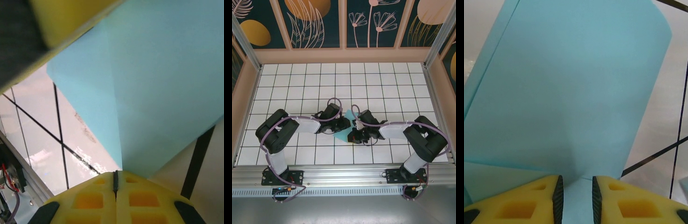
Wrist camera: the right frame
Quick check: how far is the paper at [575, 80] from pixel [682, 196]?
[1] 10 cm
[2] 6 cm
[3] 3 cm
[4] 19 cm
-> [4] 19 cm
Quick check: how far is pixel [563, 130] from pixel [678, 85]?
[1] 11 cm
[2] 8 cm
-> [1] 11 cm
Quick check: how far is pixel [622, 42] from pixel [518, 157]?
[1] 7 cm
[2] 14 cm
-> [1] 7 cm
